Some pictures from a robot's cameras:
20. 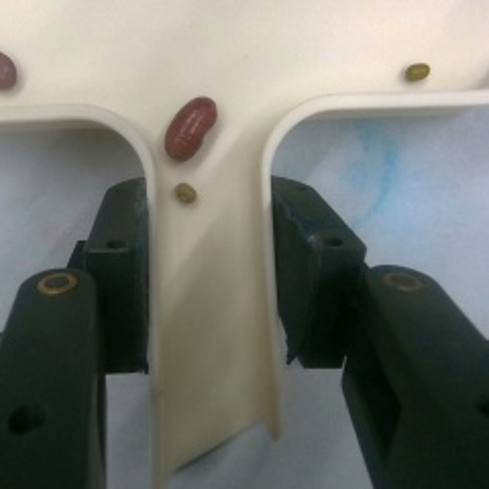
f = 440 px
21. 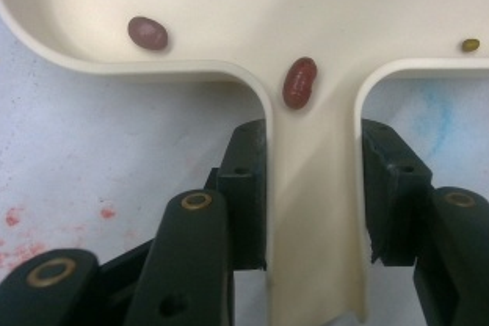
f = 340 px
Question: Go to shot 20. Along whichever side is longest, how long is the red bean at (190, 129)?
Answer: 1.6 cm

